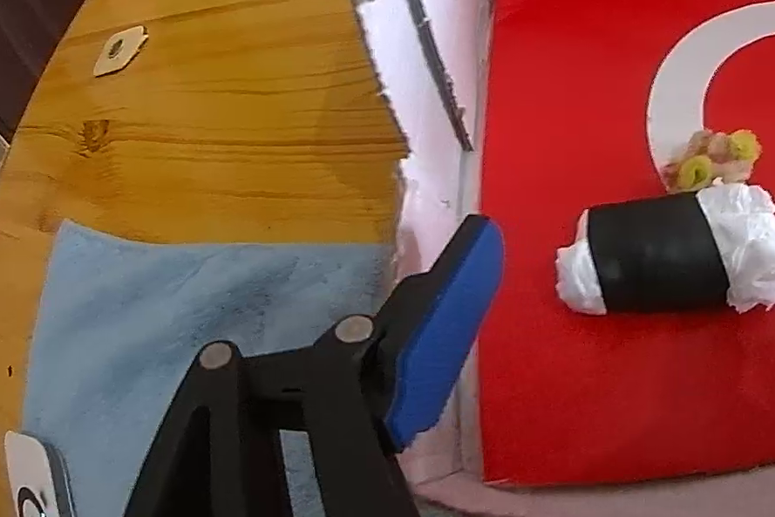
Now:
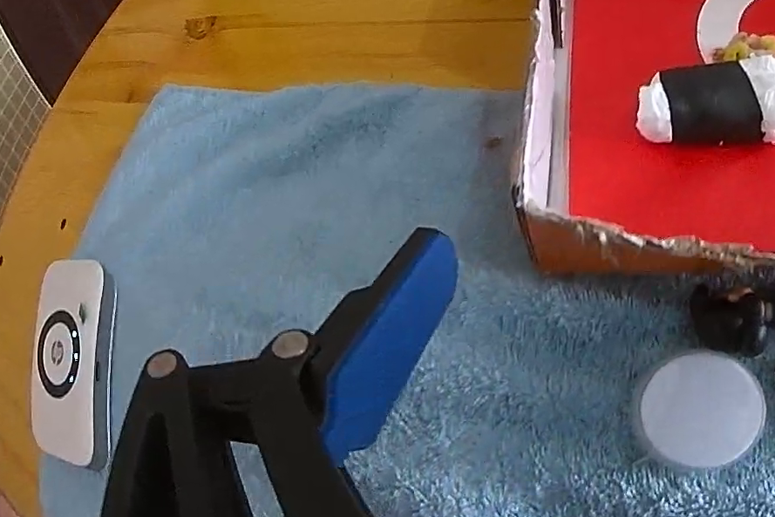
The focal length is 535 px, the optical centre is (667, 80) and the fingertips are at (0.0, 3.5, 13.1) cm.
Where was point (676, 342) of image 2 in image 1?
out of view
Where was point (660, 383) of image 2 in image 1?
out of view
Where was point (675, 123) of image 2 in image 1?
[607, 296]
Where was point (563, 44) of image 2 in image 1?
[472, 146]
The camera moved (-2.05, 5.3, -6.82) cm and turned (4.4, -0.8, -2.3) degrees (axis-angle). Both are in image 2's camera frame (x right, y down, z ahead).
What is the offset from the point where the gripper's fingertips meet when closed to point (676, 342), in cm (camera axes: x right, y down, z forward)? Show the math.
Same point in image 1: out of view, so can't triangulate
Estimated depth ≈ 15.7 cm
Right of the camera ≈ 0.3 cm
Down from the camera ≈ 8.4 cm
Offset = (right, down, depth) - fingertips = (0.3, 8.4, 15.7) - (0.0, 3.5, 13.1) = (0.3, 4.9, 2.6) cm
Between the fingers? no
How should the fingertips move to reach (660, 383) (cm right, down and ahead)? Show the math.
Same point in image 1: out of view, so can't triangulate
Estimated depth ≈ 13.8 cm
Right of the camera ≈ -0.2 cm
Down from the camera ≈ 8.8 cm
Offset = (right, down, depth) - fingertips = (-0.2, 8.8, 13.8) - (0.0, 3.5, 13.1) = (-0.2, 5.3, 0.7) cm
Between the fingers? no
